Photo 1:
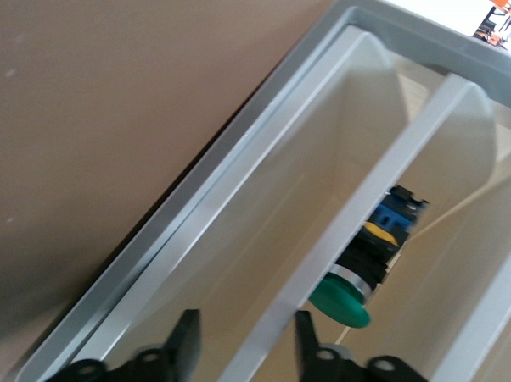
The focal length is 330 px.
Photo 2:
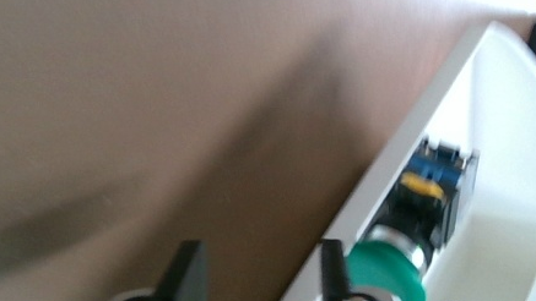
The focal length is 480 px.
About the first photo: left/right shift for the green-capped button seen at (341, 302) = 5.2 centimeters right
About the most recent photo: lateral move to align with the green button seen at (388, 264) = 4.6 centimeters right
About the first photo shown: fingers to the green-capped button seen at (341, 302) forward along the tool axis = 2.0 centimeters
